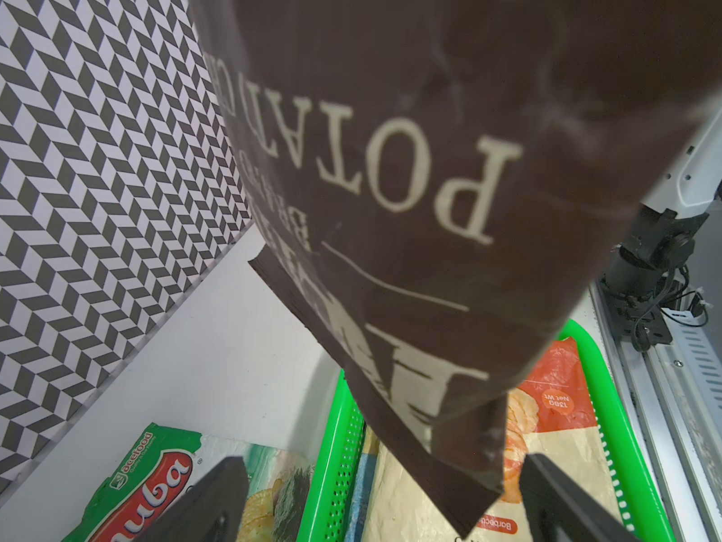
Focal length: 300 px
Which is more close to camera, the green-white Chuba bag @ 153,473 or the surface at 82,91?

The green-white Chuba bag @ 153,473.

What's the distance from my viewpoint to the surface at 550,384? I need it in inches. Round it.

Approximately 12 inches.

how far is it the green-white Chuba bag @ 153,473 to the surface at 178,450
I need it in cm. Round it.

Approximately 3 centimeters.

